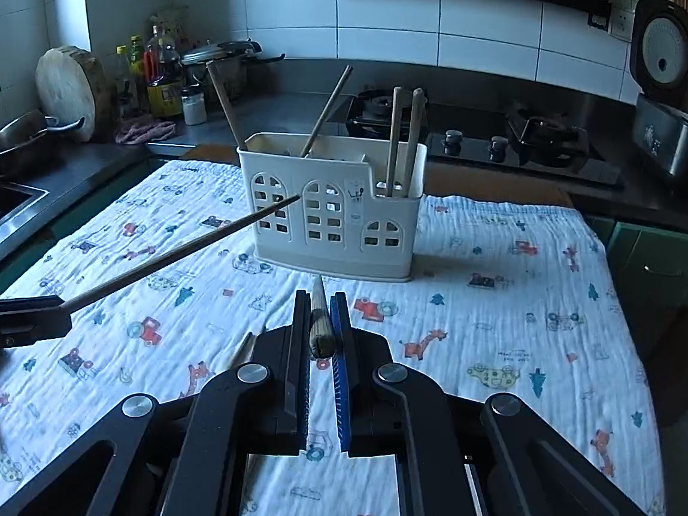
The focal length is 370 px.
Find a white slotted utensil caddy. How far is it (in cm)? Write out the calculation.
Location: (347, 231)
Opposite edges: (248, 198), (417, 213)
Apparent size = √((417 − 248)² + (213 − 198)²) = 170 px
Actual size ≈ 18.3 cm
Depth = focal length × actual size / apparent size = 370 × 18.3 / 170 = 39.8 cm
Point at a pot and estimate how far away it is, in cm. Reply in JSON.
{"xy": [18, 145], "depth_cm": 72.4}
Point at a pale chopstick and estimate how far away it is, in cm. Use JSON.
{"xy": [327, 109], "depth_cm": 39.0}
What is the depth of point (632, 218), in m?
0.568
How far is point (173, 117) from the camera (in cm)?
101.0
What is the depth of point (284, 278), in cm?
41.8
